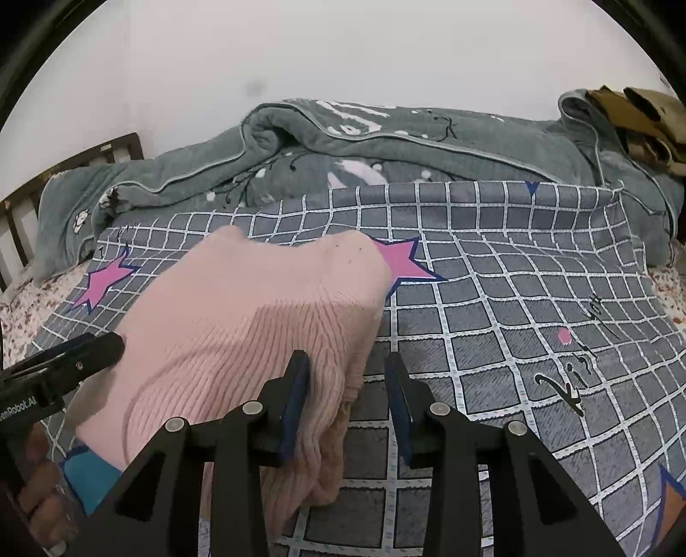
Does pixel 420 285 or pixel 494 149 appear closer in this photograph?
pixel 420 285

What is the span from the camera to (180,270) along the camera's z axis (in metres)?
0.205

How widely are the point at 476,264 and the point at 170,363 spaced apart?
0.289m

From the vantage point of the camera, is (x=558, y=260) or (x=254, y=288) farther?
(x=558, y=260)

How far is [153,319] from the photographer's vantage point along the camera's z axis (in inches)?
5.75

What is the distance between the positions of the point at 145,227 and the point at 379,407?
49.4cm

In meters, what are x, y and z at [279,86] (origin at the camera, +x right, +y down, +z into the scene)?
(-0.210, -0.626, 0.603)

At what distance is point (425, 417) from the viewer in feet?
0.244

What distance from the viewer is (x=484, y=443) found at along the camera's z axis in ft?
0.205

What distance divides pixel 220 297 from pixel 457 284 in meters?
0.212

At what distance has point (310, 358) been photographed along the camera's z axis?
0.122 metres

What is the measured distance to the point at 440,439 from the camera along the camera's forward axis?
2.61 inches

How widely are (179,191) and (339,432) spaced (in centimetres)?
50.1

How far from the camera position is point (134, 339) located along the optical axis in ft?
0.424

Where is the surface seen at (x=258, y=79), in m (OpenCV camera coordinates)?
(-0.281, -0.665, 0.593)

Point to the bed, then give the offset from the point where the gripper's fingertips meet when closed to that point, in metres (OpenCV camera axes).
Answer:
[536,309], offset (0.174, -0.021, 0.071)

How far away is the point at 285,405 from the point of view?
8.2 cm

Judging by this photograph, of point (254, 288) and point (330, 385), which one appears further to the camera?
point (254, 288)
